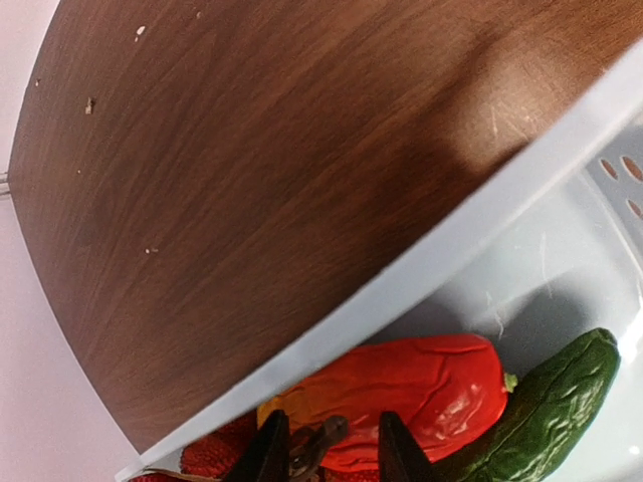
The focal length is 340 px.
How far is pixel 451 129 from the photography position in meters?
0.109

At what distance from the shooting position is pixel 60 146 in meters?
0.226

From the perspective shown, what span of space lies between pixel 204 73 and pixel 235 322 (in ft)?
0.431

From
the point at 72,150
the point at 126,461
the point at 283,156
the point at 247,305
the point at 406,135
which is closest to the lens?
the point at 406,135

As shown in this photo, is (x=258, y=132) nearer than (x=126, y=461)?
Yes

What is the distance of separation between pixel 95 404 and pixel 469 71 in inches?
19.15

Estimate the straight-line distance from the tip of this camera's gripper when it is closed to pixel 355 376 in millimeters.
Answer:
18

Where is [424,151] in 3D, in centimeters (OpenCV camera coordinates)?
(3.4, -3.6, 11.6)

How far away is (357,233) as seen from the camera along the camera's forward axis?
13.5 cm

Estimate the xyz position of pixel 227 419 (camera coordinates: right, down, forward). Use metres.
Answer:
(-0.023, 0.038, 0.068)

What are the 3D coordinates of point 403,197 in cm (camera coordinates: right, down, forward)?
(2.7, -2.0, 12.3)

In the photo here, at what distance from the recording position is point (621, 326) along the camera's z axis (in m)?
0.093

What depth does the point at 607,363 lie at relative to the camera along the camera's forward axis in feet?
0.254

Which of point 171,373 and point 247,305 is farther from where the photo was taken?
point 171,373

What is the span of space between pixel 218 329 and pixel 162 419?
0.156m

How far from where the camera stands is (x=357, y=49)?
11.4cm

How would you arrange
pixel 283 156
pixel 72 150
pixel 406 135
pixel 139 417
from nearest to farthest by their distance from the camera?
pixel 406 135 < pixel 283 156 < pixel 72 150 < pixel 139 417

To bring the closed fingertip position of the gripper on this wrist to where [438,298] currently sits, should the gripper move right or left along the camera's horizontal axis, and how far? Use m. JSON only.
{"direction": "right", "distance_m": 0.040}

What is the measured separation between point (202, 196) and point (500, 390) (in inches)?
6.12

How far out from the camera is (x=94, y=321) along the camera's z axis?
0.264 m

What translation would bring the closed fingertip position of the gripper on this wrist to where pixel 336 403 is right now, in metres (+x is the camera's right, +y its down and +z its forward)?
(0.001, -0.004, 0.008)

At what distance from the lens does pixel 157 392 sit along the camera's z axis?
0.242 metres

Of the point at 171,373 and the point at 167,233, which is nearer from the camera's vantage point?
the point at 167,233

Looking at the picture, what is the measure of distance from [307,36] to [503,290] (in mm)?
126

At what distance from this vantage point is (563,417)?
0.080m

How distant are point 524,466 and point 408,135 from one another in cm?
12.4

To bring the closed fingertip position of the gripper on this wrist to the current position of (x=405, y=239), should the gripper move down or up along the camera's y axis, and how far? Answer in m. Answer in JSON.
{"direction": "up", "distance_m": 0.057}
